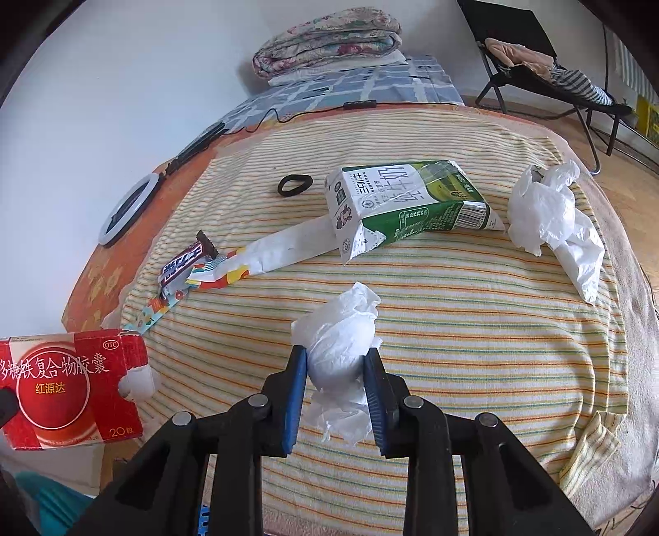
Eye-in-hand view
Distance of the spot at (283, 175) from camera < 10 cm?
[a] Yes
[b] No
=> b
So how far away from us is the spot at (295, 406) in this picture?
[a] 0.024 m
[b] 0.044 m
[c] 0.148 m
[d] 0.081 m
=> d
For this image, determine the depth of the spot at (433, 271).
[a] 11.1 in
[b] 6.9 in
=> b
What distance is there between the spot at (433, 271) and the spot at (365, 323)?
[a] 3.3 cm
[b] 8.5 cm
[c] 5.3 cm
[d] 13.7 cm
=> b
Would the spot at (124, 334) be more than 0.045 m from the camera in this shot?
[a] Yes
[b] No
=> a
